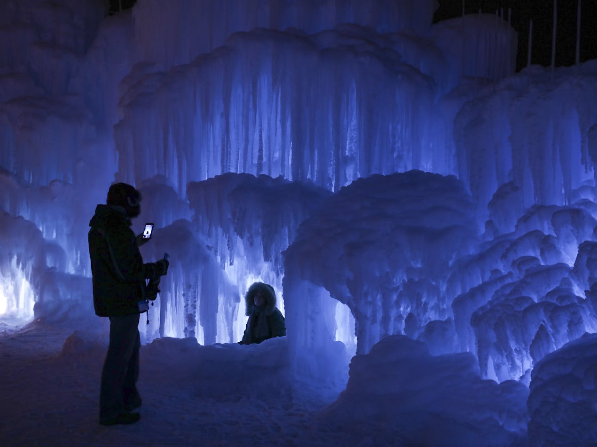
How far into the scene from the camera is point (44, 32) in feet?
48.1

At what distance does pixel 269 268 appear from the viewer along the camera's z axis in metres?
9.95

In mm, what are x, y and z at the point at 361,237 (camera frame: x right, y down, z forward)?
(786, 176, 7136)

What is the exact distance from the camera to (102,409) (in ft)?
16.7

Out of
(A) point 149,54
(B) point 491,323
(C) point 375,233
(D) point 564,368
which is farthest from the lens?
(A) point 149,54

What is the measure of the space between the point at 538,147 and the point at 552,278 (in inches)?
79.6

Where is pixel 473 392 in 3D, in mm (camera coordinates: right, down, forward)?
(1621, 1564, 5321)

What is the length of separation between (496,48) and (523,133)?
3.61 m

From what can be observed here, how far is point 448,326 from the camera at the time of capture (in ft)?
21.2

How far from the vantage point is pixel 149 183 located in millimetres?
10878

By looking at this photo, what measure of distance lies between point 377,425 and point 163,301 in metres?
5.33

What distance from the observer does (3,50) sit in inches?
570

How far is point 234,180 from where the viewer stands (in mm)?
9318

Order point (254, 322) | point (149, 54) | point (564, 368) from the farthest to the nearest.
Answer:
1. point (149, 54)
2. point (254, 322)
3. point (564, 368)

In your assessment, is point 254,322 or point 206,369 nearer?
point 206,369

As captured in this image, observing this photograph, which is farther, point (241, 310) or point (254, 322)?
point (241, 310)

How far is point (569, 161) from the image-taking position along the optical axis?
6934mm

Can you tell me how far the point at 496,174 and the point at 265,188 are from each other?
347cm

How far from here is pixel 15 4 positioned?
14.7m

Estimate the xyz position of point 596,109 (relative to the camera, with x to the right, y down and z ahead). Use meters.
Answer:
(3.45, -1.33, 6.64)

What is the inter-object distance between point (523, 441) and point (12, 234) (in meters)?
12.4

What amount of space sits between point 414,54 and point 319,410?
6.55m
